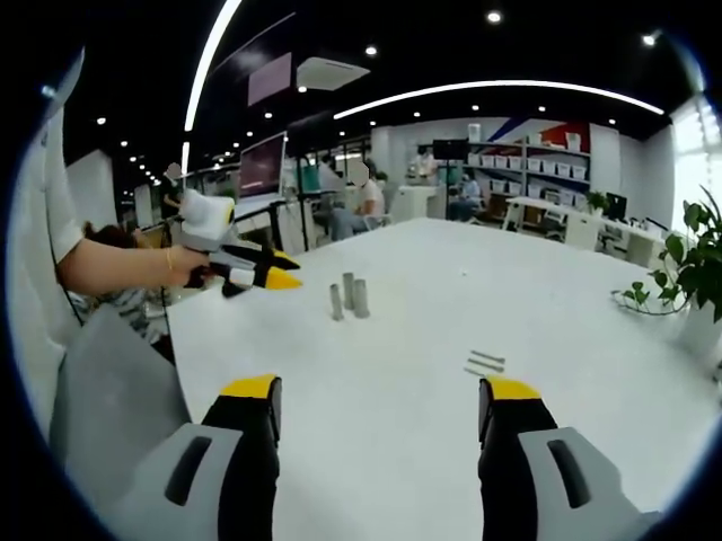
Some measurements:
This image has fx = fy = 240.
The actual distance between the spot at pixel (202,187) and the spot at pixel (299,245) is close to 12.6 feet.
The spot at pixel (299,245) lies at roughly 7.5 feet from the camera.
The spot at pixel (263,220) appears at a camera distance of 6.5 feet.
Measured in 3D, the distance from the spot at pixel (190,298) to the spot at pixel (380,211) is 7.3 feet.
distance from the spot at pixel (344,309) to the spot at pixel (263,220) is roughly 6.2 feet
